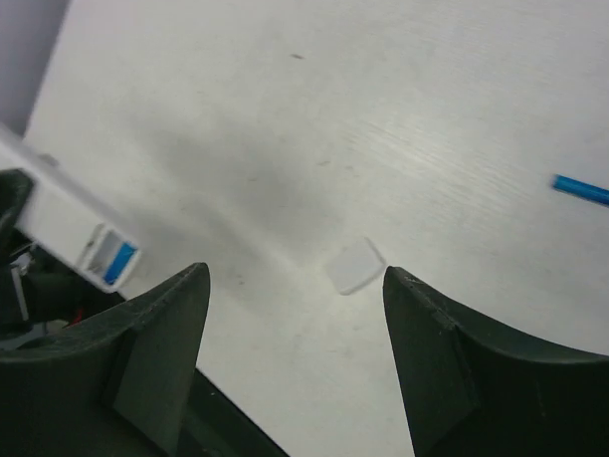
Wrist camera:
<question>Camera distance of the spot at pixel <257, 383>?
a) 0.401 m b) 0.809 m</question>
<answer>a</answer>
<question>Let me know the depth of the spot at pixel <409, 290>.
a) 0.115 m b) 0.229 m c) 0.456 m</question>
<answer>a</answer>
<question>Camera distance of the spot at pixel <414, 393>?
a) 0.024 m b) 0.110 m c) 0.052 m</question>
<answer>b</answer>
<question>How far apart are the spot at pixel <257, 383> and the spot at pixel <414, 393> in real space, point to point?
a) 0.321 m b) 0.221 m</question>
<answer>a</answer>
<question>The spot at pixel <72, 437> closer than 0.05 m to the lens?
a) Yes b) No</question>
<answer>b</answer>
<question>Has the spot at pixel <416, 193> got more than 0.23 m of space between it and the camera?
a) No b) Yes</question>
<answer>b</answer>
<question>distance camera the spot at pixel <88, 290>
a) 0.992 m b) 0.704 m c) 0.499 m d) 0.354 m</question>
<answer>c</answer>
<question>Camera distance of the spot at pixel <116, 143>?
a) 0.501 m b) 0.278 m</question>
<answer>a</answer>
